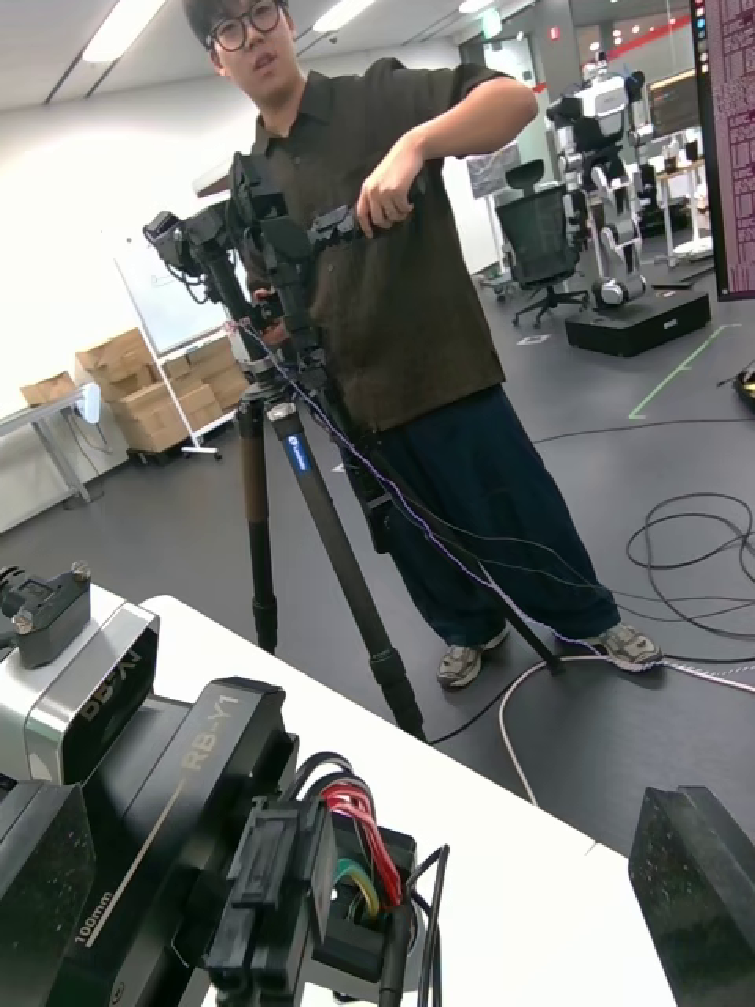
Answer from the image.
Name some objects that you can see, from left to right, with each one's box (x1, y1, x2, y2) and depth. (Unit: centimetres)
cardboard box: [20, 371, 77, 406], 453.2 cm
cardboard box: [77, 329, 153, 371], 475.2 cm
cardboard box: [91, 367, 157, 403], 476.0 cm
whiteboard: [115, 234, 228, 357], 449.7 cm
black tripod: [145, 154, 562, 740], 89.7 cm
cardboard box: [162, 356, 190, 381], 480.5 cm
cardboard box: [189, 401, 223, 431], 497.9 cm
black office chair: [495, 160, 590, 329], 436.3 cm
white humanoid robot: [547, 58, 656, 308], 331.6 cm
black robot base platform: [565, 290, 711, 357], 352.8 cm
black monitor: [648, 71, 700, 138], 420.4 cm

